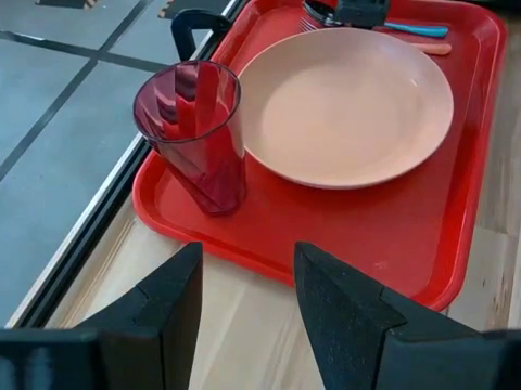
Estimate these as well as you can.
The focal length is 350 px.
[request] Is the left half of the image free of the part of the tray located at (395, 226)?
[reply] yes
[request] Would you agree or disagree with calling it a mistake to say the cup is left of the gripper from the camera's view?
[reply] disagree
[request] Shifting the gripper to the camera's right: is that moving closer to the cup?
[reply] no
